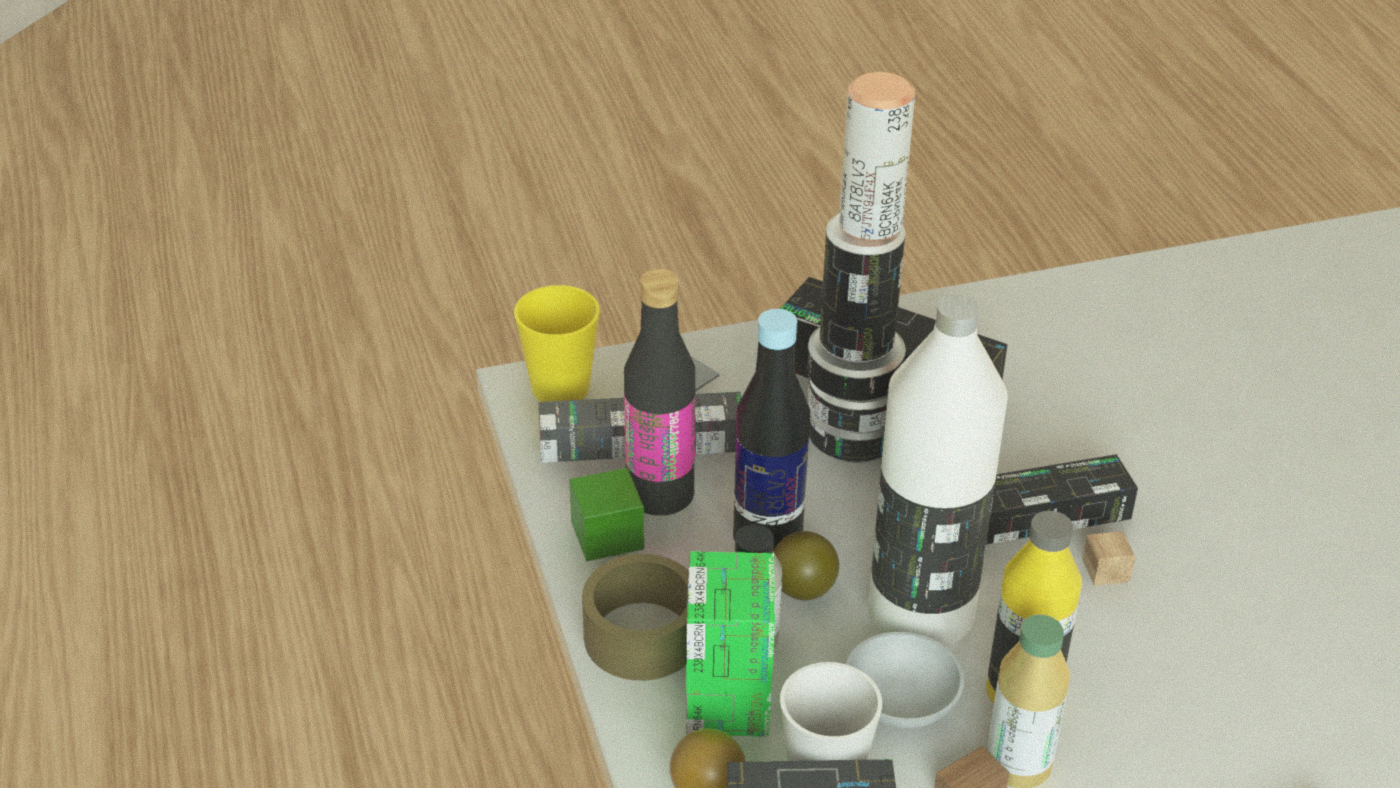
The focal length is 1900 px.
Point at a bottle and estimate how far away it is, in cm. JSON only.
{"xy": [772, 435], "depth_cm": 152.0}
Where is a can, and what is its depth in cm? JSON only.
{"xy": [876, 156], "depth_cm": 151.6}
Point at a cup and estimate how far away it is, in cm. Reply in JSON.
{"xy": [558, 340], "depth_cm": 169.7}
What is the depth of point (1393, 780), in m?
1.433
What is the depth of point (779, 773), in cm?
133.7
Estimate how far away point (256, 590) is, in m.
2.881
